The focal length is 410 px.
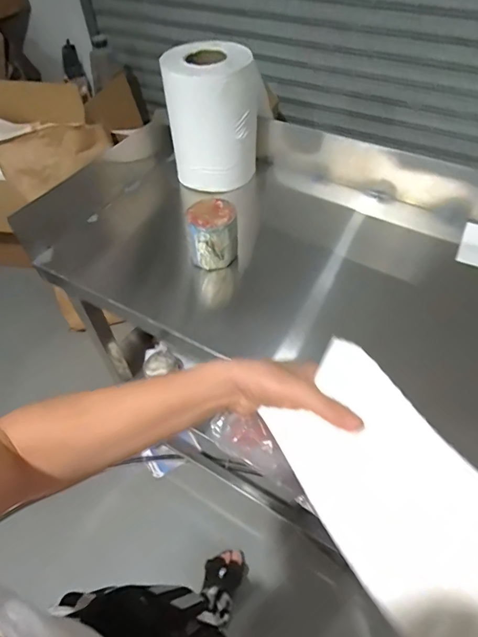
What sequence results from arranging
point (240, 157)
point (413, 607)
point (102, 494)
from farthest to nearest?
1. point (102, 494)
2. point (240, 157)
3. point (413, 607)

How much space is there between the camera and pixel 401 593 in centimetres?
27.3

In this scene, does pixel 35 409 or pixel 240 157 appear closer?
pixel 35 409

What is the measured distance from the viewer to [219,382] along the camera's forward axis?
1.204 ft

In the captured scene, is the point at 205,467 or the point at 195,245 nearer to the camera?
the point at 195,245

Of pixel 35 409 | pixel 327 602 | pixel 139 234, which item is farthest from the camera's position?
pixel 327 602

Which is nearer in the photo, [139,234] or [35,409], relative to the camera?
[35,409]

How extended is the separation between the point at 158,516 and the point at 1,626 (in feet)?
4.208

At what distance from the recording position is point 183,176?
2.957 feet

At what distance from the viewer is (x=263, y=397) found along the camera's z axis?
1.210ft

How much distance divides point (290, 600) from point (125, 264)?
3.571 feet

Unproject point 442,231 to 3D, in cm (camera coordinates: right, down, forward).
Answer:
(43.8, -18.7, 87.7)

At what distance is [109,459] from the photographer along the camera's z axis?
362 mm

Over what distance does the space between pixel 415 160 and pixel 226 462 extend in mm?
1079

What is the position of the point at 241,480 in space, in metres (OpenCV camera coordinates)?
(0.008, 0.552, 1.388)

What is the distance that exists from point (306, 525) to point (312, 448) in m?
1.082

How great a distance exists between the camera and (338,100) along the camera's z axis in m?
1.902

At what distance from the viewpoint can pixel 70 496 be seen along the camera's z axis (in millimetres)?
1334

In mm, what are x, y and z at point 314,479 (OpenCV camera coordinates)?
(63, 135, 342)

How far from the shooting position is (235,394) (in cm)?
37.2

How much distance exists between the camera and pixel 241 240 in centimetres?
105.6

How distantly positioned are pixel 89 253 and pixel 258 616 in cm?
111.8

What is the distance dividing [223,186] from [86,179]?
283mm
